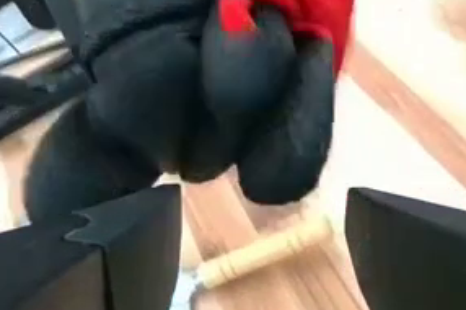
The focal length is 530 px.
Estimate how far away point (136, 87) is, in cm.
10.9
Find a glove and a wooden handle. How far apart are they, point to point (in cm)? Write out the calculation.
Glove: pixel (217, 20), depth ≈ 10.9 cm
Wooden handle: pixel (282, 245), depth ≈ 34.7 cm
Gap in the image plane ≈ 11.2 cm
Depth gap = 34.7 - 10.9 = 23.8 cm
Total distance = √(gap in the image plane² + depth gap²) = √(11.2² + 23.8²) = 26.3 cm
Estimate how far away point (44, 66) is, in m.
0.629
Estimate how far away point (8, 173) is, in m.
0.543
